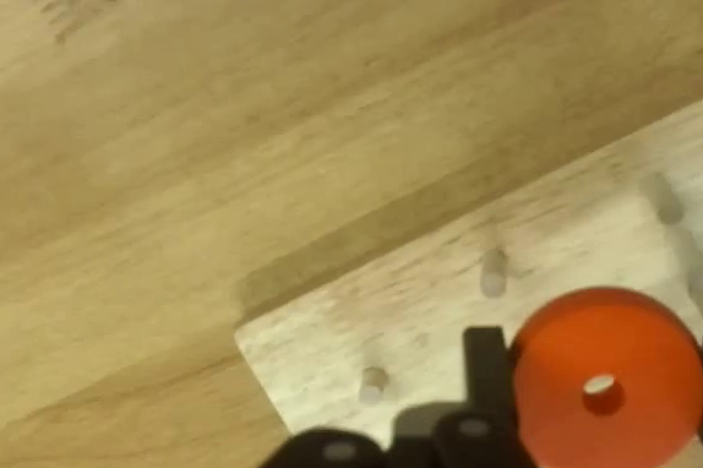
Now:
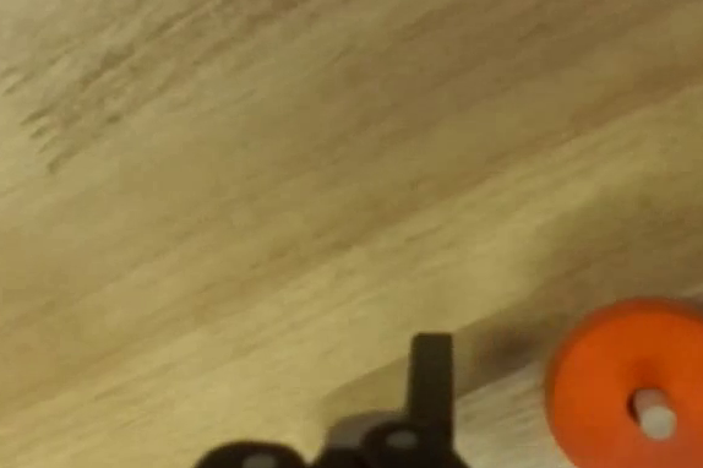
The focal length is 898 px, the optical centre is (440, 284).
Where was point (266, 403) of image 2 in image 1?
[241, 247]
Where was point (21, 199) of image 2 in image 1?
[33, 65]
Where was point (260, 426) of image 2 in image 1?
[236, 268]
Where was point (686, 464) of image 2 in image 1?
moved
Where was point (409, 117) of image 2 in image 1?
[364, 3]
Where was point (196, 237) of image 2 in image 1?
[183, 102]
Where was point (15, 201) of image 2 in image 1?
[28, 67]
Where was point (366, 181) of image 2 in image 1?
[327, 58]
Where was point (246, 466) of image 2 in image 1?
on the gripper
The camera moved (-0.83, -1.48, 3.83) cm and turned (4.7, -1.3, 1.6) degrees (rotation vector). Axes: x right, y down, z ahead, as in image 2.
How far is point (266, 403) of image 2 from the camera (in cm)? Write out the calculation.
Same point in image 1: (241, 247)
Lens distortion: small
With the camera's turn undone = (241, 247) rotated by (-4.7, 1.3, -1.6) degrees = (262, 326)
Disparity in y = 326 - 403 = -77 px
Pixels from centre = 326 - 284 = 42 px
Depth = (focal length * move down - pixels from centre * move ahead) / disparity = (898 * (-1.48) - 42 * 3.83) / (-77) = (-1329.04 - 160.86) / (-77) = -1489.9 / (-77) = 19.3 cm
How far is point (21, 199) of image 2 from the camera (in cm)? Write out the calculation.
Same point in image 1: (33, 65)
Lens distortion: small
With the camera's turn undone = (33, 65) rotated by (-4.7, 1.3, -1.6) degrees = (59, 154)
Disparity in y = 154 - 199 = -45 px
Pixels from centre = 154 - 284 = -130 px
Depth = (focal length * move down - pixels from centre * move ahead) / disparity = (898 * (-1.48) - (-130) * 3.83) / (-45) = (-1329.04 - (-497.9)) / (-45) = -831.14 / (-45) = 18.5 cm
